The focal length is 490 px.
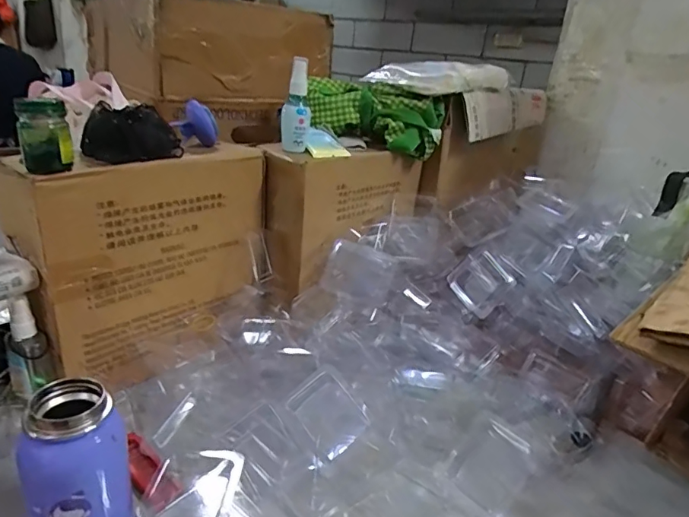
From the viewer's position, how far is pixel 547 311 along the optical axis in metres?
0.719

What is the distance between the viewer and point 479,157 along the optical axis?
0.899 meters

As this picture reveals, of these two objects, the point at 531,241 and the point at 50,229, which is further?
the point at 531,241

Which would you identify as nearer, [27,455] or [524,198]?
[27,455]

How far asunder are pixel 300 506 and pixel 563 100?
923 mm

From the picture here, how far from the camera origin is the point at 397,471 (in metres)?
0.515

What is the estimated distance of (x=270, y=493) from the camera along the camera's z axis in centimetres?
47.5

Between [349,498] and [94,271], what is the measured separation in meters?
0.356

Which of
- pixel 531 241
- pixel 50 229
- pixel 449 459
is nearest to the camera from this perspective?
pixel 50 229

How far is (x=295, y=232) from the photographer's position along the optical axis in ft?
2.221

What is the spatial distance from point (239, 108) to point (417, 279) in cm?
42.8

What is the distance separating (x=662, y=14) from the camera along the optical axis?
853 millimetres

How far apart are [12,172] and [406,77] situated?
0.527 m

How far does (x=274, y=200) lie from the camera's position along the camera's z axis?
0.686 metres

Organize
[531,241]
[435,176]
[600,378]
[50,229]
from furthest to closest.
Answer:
1. [435,176]
2. [531,241]
3. [600,378]
4. [50,229]

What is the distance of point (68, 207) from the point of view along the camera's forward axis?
0.485 meters

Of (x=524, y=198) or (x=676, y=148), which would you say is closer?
(x=524, y=198)

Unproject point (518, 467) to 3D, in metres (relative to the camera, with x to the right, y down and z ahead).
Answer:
(0.173, 0.208, 0.489)

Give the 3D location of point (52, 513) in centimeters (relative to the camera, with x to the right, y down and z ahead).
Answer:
(-21.5, 18.8, 36.1)

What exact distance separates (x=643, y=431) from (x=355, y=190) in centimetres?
48.3

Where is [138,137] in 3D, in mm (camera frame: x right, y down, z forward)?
(-230, -135, 548)

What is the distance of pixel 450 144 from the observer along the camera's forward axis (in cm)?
82.6

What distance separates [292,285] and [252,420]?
0.731 ft
